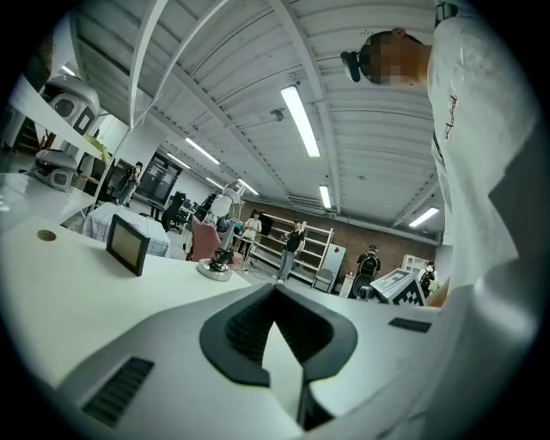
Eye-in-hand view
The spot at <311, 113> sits 159.4 cm from the camera.
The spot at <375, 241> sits 362.1 cm from the camera.
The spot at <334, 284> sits 365.3 cm from the camera.
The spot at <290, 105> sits 128.1 cm from the camera.
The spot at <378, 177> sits 218.2 cm from the camera.
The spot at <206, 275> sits 43.4 cm from the camera.
